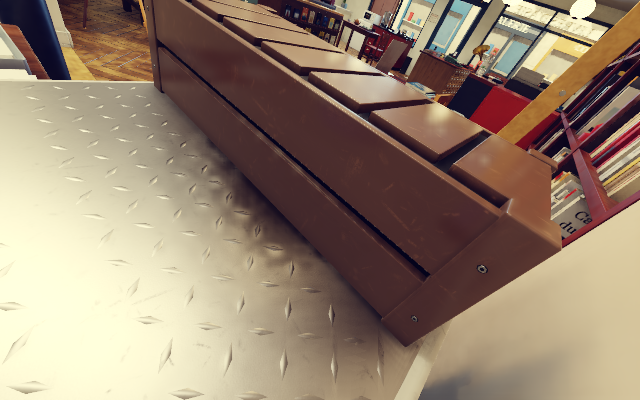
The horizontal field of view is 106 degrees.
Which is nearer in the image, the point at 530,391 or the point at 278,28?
the point at 530,391

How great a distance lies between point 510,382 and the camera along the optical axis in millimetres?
259

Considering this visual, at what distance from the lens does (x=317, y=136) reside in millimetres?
205

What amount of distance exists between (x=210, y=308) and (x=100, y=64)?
10.459 feet

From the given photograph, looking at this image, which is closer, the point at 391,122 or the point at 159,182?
the point at 391,122

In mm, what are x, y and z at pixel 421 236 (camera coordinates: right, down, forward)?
(72, 26, 171)

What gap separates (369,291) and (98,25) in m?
4.434

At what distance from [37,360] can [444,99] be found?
2.468 metres

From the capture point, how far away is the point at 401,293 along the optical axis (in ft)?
0.652

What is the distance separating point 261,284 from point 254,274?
0.038ft

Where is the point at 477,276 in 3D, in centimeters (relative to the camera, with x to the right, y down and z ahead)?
(9.9, 4.8, 15.2)

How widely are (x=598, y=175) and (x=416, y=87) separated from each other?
190.1cm

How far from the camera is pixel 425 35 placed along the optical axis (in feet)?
23.774

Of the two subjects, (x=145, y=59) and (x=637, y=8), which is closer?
(x=637, y=8)

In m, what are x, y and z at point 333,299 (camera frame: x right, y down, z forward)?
(0.013, 0.093, 0.226)

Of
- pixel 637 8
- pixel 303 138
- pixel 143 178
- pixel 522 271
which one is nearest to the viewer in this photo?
pixel 522 271

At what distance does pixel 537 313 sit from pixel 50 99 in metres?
0.672

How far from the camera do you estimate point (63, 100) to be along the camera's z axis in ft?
1.015

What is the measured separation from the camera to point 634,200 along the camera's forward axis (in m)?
0.318

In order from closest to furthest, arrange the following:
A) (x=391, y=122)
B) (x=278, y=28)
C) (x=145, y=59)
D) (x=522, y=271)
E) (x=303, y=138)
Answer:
(x=522, y=271), (x=391, y=122), (x=303, y=138), (x=278, y=28), (x=145, y=59)

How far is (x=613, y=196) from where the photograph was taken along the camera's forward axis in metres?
0.420

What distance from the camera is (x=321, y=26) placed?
543.0 cm

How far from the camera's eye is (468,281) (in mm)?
157
